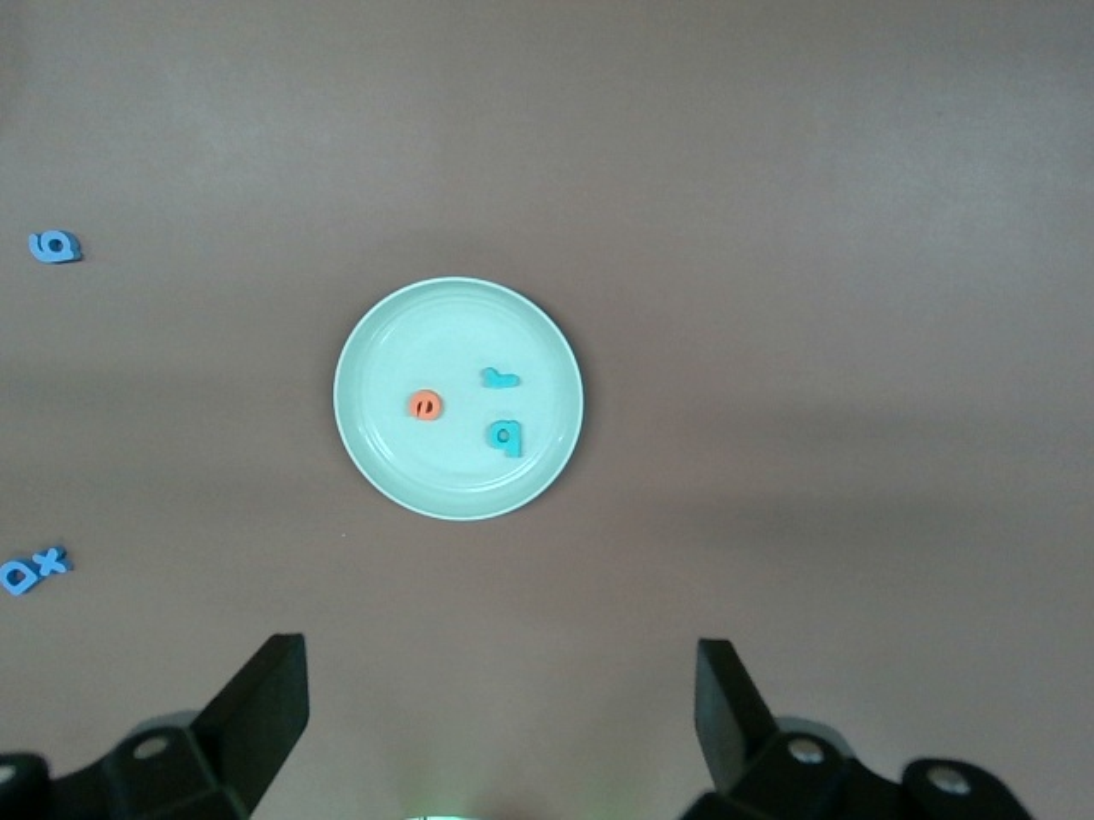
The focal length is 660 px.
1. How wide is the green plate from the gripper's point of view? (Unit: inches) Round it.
8 in
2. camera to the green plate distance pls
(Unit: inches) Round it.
22 in
